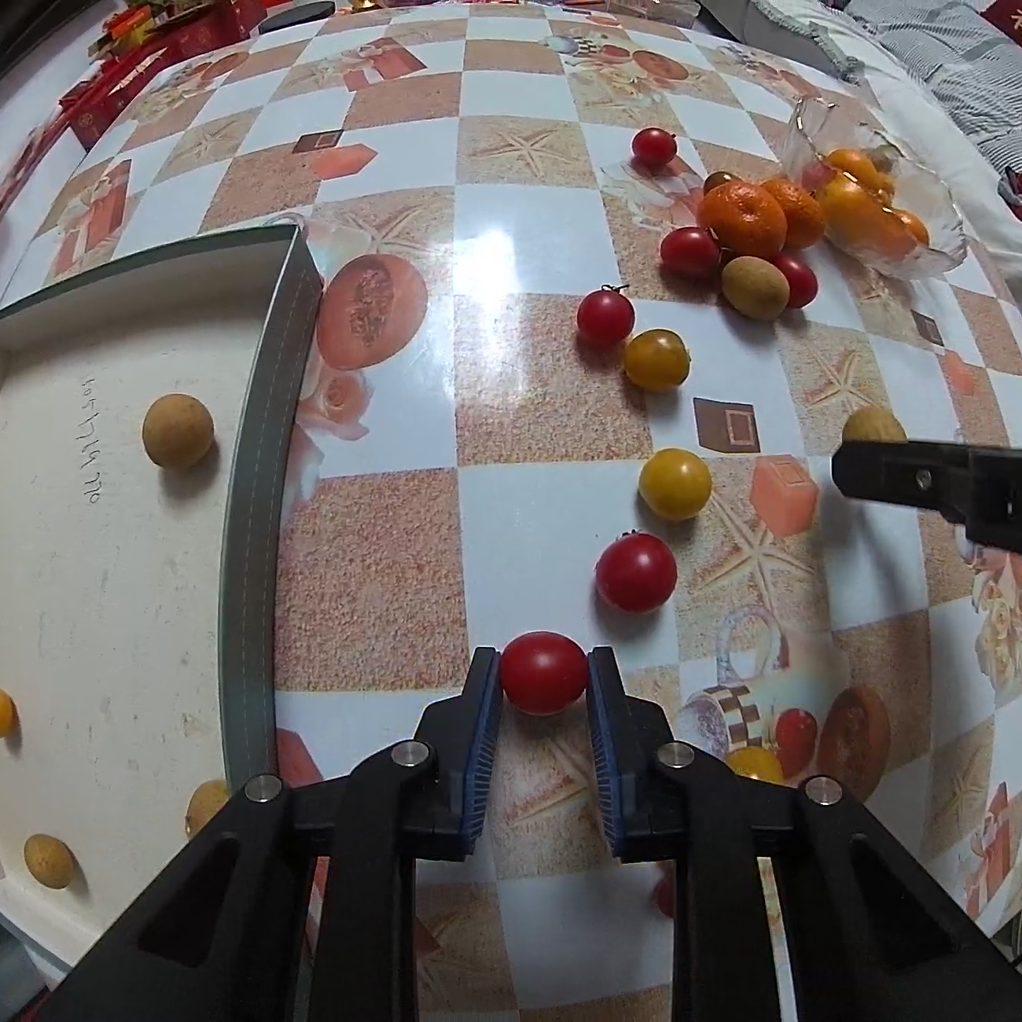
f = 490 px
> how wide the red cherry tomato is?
21mm
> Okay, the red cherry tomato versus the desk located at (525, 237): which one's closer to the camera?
the red cherry tomato
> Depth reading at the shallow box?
114mm
